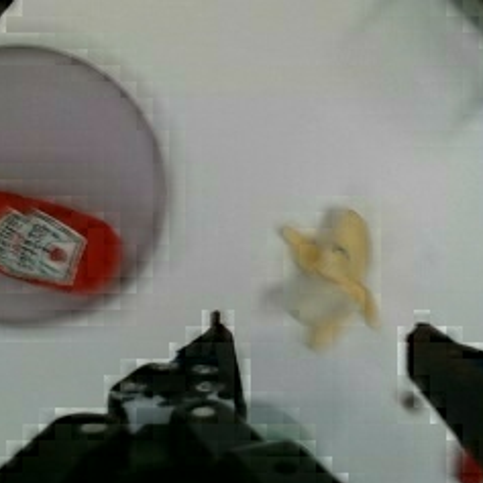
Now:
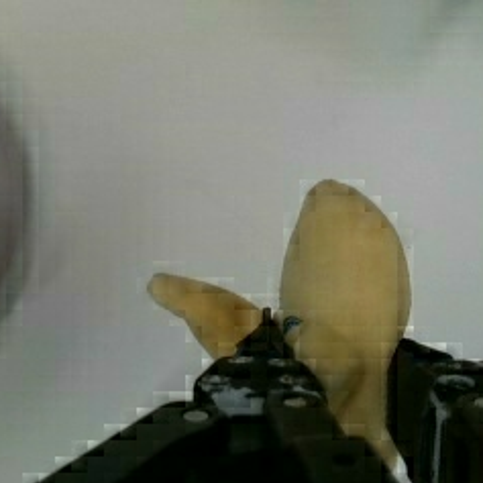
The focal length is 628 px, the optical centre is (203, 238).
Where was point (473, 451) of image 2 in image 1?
on the gripper
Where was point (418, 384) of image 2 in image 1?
on the gripper
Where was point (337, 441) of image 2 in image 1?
on the gripper
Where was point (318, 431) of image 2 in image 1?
on the gripper
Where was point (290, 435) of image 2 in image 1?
on the gripper
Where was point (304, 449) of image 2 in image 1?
on the gripper
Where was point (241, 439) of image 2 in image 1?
on the gripper
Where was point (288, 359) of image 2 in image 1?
on the gripper
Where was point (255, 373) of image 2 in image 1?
on the gripper
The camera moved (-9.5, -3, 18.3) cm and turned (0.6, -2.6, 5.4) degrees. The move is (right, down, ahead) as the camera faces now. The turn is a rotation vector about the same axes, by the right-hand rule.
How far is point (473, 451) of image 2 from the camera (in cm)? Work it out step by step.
In image 1: it moves with the camera, so can't triangulate
Depth ≈ 10.9 cm
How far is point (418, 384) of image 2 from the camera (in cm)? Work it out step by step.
In image 1: it moves with the camera, so can't triangulate
Depth ≈ 13.9 cm
